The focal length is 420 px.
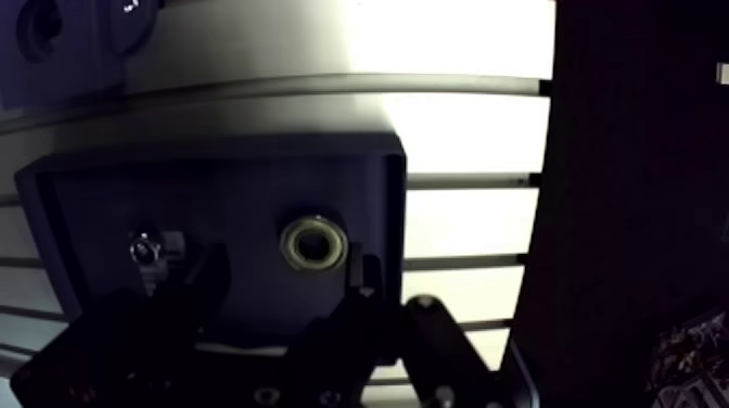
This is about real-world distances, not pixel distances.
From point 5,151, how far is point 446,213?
0.276 meters

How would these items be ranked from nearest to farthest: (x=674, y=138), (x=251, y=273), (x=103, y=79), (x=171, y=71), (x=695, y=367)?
(x=103, y=79), (x=171, y=71), (x=251, y=273), (x=674, y=138), (x=695, y=367)

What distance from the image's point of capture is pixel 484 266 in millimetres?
233

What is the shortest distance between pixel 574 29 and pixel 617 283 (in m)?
0.984

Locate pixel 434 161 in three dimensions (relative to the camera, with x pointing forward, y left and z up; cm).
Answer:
(20.3, -3.7, 2.7)

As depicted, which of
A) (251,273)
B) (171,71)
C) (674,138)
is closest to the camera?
(171,71)

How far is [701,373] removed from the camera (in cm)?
137.3

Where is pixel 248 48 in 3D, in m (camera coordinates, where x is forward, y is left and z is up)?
(0.176, 0.051, 0.077)

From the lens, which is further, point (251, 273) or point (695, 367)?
point (695, 367)

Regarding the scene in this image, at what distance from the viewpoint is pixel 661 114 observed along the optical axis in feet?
3.611

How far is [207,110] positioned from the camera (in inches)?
7.47

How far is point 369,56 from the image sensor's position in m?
0.179

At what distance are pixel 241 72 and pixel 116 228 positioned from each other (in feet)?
0.387

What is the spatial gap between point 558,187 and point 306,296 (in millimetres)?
1188

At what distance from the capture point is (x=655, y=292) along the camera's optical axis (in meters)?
1.435

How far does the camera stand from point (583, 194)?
4.023 ft

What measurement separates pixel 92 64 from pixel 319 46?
0.351 feet

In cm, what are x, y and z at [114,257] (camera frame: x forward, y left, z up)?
(22.1, 15.0, -2.6)

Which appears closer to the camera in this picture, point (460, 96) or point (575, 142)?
point (460, 96)

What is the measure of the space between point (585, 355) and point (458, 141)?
1788mm

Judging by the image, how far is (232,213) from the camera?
0.209 meters

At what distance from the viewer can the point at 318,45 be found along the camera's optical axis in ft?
0.580

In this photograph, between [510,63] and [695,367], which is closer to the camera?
[510,63]
